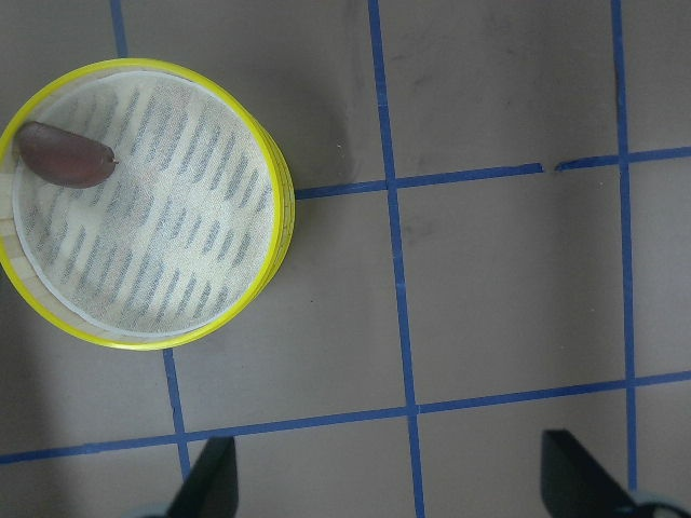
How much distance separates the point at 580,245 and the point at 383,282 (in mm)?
207

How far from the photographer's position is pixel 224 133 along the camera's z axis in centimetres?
40.0

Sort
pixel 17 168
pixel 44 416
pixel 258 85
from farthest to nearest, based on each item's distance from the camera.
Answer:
pixel 44 416
pixel 258 85
pixel 17 168

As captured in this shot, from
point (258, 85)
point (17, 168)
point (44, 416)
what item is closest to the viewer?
point (17, 168)

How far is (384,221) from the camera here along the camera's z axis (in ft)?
1.651

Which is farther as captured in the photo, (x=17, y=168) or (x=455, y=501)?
(x=455, y=501)

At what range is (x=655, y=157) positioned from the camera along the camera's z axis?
50.6cm

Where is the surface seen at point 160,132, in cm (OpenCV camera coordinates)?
(-15.3, -9.9, 39.9)

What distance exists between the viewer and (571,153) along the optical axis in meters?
0.502

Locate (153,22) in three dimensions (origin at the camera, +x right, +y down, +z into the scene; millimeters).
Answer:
(-187, -221, 470)

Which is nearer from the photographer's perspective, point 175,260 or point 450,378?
point 175,260

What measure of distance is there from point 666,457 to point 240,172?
0.547 m

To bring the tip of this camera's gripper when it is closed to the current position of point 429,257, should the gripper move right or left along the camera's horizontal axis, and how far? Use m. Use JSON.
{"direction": "right", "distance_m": 0.068}

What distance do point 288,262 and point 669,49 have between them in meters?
0.435

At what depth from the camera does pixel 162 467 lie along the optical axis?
1.732 feet

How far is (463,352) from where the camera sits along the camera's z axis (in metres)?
0.524

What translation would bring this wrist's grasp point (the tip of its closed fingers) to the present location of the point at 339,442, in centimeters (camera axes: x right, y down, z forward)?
(-2.4, 14.0, 37.2)

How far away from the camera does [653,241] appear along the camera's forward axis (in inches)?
20.36

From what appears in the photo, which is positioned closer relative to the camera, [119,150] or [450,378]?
[119,150]

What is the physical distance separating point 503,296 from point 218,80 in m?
0.357

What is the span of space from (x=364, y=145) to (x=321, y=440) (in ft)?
1.024

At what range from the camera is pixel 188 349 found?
51.3 cm

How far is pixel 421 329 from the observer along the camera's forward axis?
519 mm

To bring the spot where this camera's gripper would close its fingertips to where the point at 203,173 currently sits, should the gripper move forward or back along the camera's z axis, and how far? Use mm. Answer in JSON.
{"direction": "forward", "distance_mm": 245}

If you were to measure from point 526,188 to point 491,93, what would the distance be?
0.330ft

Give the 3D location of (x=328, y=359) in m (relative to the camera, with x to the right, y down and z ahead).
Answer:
(-0.024, 0.109, 0.520)

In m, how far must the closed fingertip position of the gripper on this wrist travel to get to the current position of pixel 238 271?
0.280
